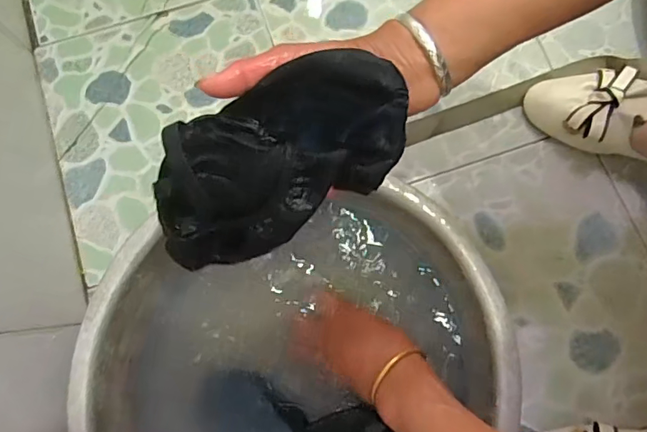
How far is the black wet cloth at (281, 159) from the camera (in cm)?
32.0
